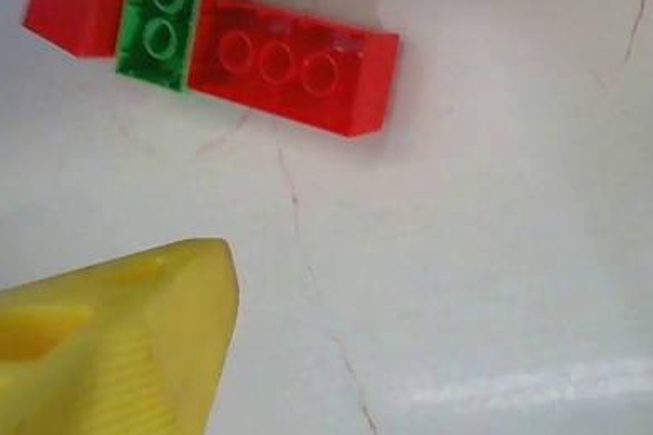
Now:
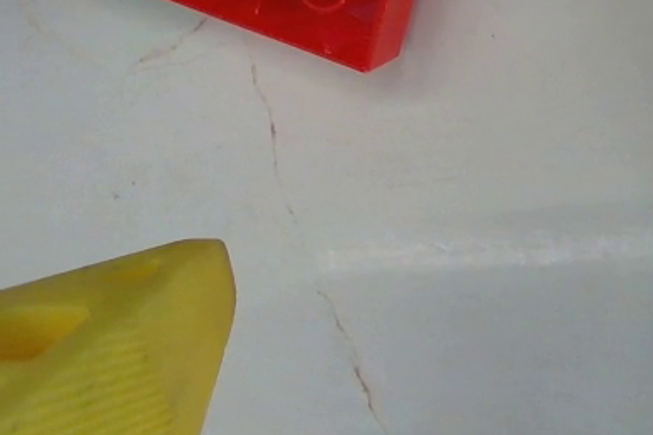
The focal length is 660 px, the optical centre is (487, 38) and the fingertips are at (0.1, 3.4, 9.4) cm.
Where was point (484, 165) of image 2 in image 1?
[454, 213]
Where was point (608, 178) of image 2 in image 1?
[549, 215]
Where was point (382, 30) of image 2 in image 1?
[362, 105]
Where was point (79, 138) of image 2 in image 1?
[152, 218]
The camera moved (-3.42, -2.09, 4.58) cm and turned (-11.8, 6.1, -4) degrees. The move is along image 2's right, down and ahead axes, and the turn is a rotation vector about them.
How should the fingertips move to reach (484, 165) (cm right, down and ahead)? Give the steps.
Match in image 1: (454, 213)
Lens distortion: small
With the camera's turn undone = (454, 213) rotated by (11.8, -6.1, 4) degrees = (378, 69)
Shift in x = 378 − 484 = -106 px
Pixels from centre = 378 − 487 = -109 px
Depth = (focal length × move right − pixels from centre × move ahead) ÷ shift = (660 × (-3.42) − (-109) × 4.58) ÷ (-106) = (-2257.2 − (-499.22)) ÷ (-106) = -1757.98 ÷ (-106) = 16.6 cm
Right of the camera = (x − centre x) × depth ÷ focal length = (484 − 487) × 16.6 ÷ 660 = -0.1 cm
Down from the camera = (y − centre y) × depth ÷ focal length = (165 − 38) × 16.6 ÷ 660 = 3.2 cm
From the fingertips = (right, down, depth) − fingertips = (-0.1, 3.2, 16.6) − (0.1, 3.4, 9.4) = (-0.2, -0.2, 7.2) cm
Between the fingers? no
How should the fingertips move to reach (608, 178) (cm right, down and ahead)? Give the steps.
Match in image 1: (549, 215)
Lens distortion: small
With the camera's turn undone = (549, 215) rotated by (11.8, -6.1, 4) degrees = (470, 76)
Shift in x = 470 − 608 = -138 px
Pixels from centre = 470 − 487 = -17 px
Depth = (focal length × move right − pixels from centre × move ahead) ÷ shift = (660 × (-3.42) − (-17) × 4.58) ÷ (-138) = (-2257.2 − (-77.86)) ÷ (-138) = -2179.34 ÷ (-138) = 15.8 cm
Right of the camera = (x − centre x) × depth ÷ focal length = (608 − 487) × 15.8 ÷ 660 = 2.9 cm
Down from the camera = (y − centre y) × depth ÷ focal length = (178 − 38) × 15.8 ÷ 660 = 3.4 cm
From the fingertips = (right, down, depth) − fingertips = (2.9, 3.4, 15.8) − (0.1, 3.4, 9.4) = (2.8, 0.0, 6.4) cm
Between the fingers? no
